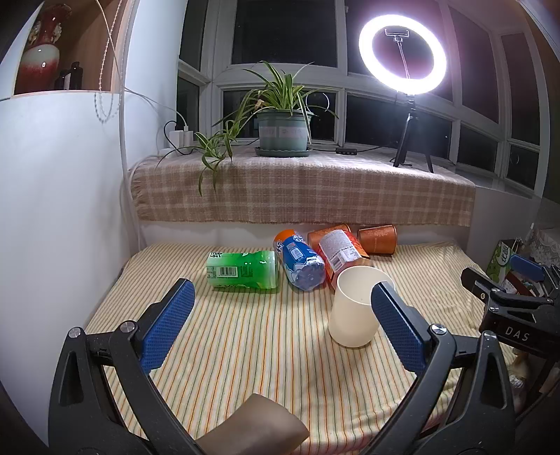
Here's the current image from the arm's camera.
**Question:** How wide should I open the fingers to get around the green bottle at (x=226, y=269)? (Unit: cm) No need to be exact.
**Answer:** 6

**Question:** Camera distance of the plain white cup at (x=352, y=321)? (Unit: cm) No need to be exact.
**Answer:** 23

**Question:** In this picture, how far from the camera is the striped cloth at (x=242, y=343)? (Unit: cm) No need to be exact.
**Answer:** 26

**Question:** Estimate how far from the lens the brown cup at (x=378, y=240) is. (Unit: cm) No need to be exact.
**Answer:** 44

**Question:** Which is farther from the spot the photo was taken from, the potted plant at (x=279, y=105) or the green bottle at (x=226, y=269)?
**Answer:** potted plant

